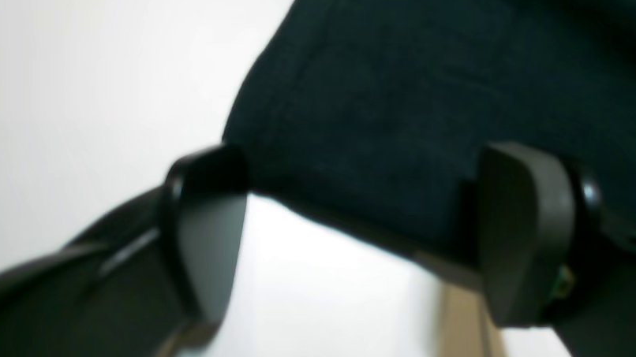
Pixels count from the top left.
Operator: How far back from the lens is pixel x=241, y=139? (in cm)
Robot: 14.4 cm
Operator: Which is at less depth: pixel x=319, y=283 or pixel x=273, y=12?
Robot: pixel x=319, y=283
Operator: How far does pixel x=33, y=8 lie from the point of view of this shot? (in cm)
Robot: 16.0 cm
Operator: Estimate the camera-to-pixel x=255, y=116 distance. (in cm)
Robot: 14.7 cm
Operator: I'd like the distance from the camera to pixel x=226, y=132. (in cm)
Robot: 14.5 cm
